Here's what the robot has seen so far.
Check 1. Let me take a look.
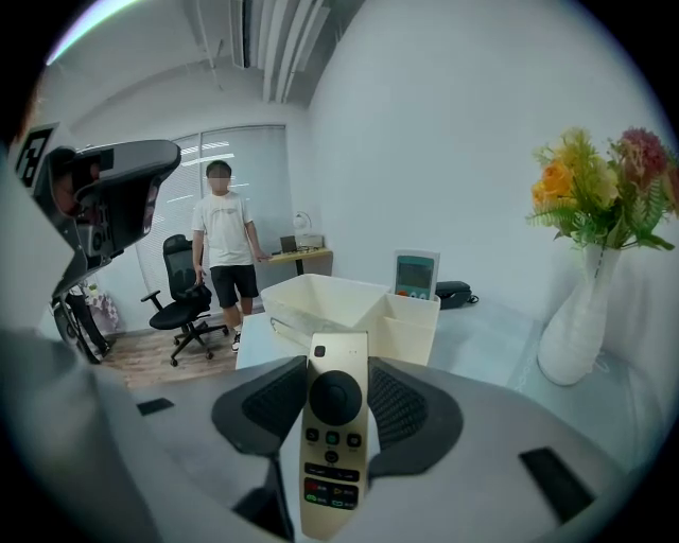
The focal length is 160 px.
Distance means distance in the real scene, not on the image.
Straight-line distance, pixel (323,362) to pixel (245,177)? I'd say 2228mm.
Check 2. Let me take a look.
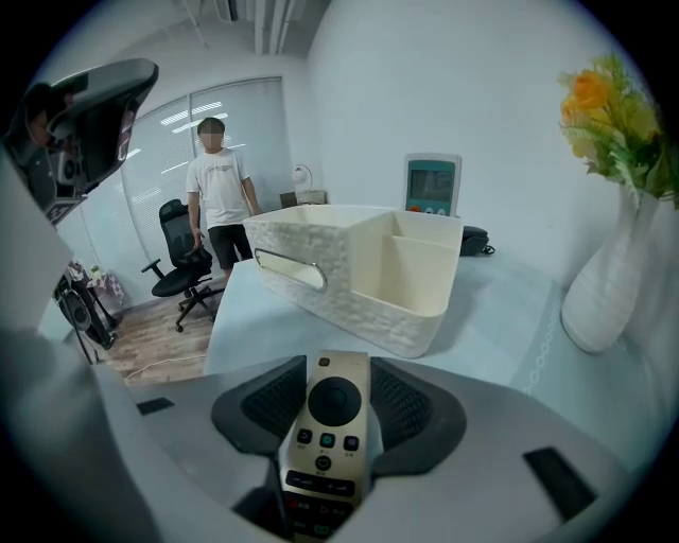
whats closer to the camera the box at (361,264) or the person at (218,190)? The box, it seems.
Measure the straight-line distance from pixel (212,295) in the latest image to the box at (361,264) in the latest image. Estimated: 1884mm.
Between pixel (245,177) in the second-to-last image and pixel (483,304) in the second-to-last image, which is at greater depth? The farther one is pixel (245,177) in the second-to-last image.
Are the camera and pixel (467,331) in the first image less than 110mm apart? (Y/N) N
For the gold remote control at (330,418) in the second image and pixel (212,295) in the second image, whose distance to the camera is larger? That would be pixel (212,295) in the second image.
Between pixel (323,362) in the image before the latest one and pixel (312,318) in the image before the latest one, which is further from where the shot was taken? The farther one is pixel (312,318) in the image before the latest one.
